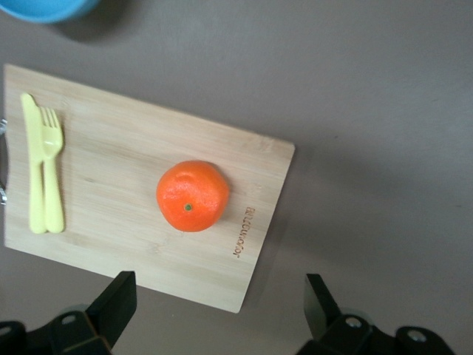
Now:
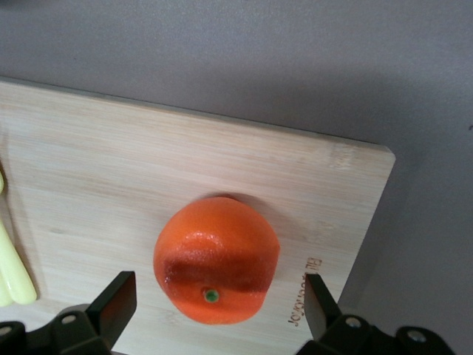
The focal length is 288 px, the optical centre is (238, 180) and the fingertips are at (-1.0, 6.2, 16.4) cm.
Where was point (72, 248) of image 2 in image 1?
[96, 193]
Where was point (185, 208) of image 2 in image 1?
[177, 164]
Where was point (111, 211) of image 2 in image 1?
[129, 168]
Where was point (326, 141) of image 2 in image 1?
[258, 135]
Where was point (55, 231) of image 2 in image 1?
[88, 180]
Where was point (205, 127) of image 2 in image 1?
[193, 121]
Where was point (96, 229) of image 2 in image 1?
[116, 180]
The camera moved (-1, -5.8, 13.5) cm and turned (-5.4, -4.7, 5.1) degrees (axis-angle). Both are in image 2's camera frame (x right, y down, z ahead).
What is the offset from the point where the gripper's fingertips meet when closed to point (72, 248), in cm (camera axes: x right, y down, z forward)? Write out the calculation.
Same point in image 1: (96, 193)
Lens distortion: small
With the camera's turn undone = (96, 193) rotated by (5.4, 4.7, -5.1) degrees = (125, 177)
Shift in y = 177 - 248 = -71 px
Pixels from centre = 177 - 180 = -3 px
Depth = (focal length * move down - pixels from centre * move ahead) / shift = (288 * (-5.8) - (-3) * 13.5) / (-71) = (-1670.4 - (-40.5)) / (-71) = -1629.9 / (-71) = 23.0 cm
Right of the camera: about -13.5 cm
Down from the camera: about 5.5 cm
Offset = (right, down, depth) - fingertips = (-13.5, 5.5, 23.0) - (-1.0, 6.2, 16.4) = (-12.5, -0.7, 6.6) cm
Would closing now pinch that exact spot? no
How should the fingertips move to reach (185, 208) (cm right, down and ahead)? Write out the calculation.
Same point in image 1: (177, 164)
Lens distortion: small
With the camera's turn undone = (177, 164) rotated by (5.4, 4.7, -5.1) degrees = (199, 141)
Shift in y = 141 - 208 = -67 px
Pixels from centre = 141 - 180 = -39 px
Depth = (focal length * move down - pixels from centre * move ahead) / shift = (288 * (-5.8) - (-39) * 13.5) / (-67) = (-1670.4 - (-526.5)) / (-67) = -1143.9 / (-67) = 17.1 cm
Right of the camera = (x - centre x) * depth / focal length = (185 - 238) * 17.1 / 288 = -3.1 cm
Down from the camera = (y - centre y) * depth / focal length = (208 - 180) * 17.1 / 288 = 1.7 cm
Offset = (right, down, depth) - fingertips = (-3.1, 1.7, 17.1) - (-1.0, 6.2, 16.4) = (-2.1, -4.5, 0.7) cm
Would closing now pinch that exact spot? no
